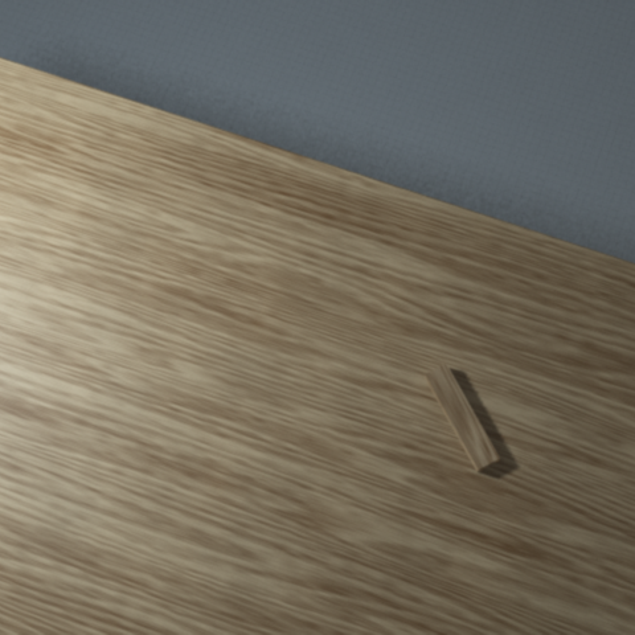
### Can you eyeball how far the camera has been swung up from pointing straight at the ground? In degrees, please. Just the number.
20

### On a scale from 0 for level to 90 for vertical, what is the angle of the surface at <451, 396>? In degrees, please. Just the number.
0

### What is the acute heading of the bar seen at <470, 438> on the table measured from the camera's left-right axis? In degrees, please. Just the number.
64

